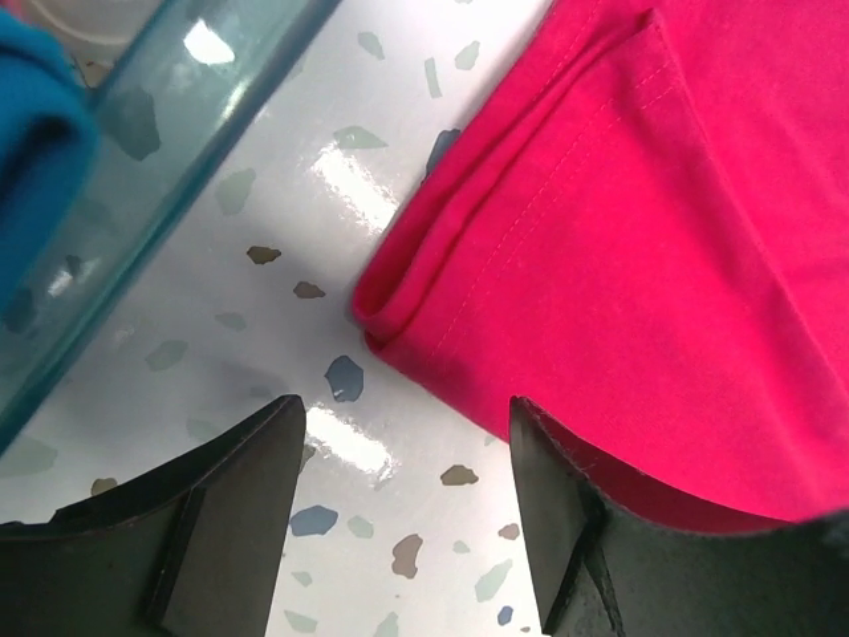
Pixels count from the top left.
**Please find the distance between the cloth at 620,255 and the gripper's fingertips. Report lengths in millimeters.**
96

